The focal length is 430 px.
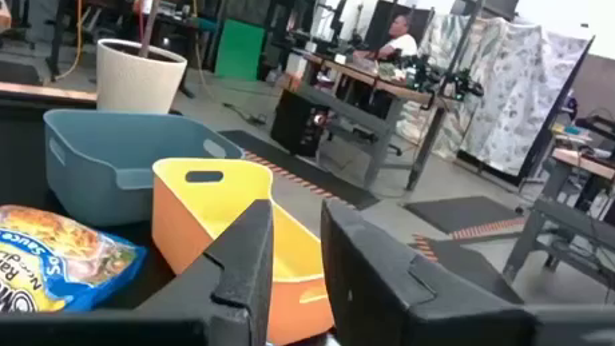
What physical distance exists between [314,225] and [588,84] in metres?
4.083

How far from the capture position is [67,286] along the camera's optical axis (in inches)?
11.34

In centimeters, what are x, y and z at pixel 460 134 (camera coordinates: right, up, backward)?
(175.4, 45.8, -521.2)

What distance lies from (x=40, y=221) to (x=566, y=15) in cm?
606.5

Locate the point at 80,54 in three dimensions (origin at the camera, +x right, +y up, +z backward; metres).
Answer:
(-2.389, 1.253, -4.306)

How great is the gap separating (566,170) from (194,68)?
3.931m

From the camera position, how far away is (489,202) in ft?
13.594

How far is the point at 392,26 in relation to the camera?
14.109 ft

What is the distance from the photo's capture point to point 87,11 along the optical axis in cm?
380.2

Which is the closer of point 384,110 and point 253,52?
point 384,110

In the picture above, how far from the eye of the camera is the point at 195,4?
14.804 feet

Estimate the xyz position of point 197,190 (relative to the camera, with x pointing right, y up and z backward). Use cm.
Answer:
(-11.7, -1.8, -45.3)

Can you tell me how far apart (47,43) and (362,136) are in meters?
3.235

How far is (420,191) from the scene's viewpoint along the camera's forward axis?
3.792 metres

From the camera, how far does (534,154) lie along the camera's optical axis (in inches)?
192.85

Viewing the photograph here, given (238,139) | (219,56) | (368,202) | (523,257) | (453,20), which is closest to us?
(523,257)

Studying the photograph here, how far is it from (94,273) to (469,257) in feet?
9.215

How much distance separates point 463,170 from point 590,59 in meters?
1.824

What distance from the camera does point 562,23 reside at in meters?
5.208

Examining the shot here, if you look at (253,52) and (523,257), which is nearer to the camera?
(523,257)

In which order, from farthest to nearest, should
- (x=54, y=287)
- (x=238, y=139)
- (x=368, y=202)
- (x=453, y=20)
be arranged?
(x=453, y=20), (x=238, y=139), (x=368, y=202), (x=54, y=287)

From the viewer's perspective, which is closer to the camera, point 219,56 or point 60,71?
point 60,71

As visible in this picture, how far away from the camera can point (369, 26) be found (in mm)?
4499
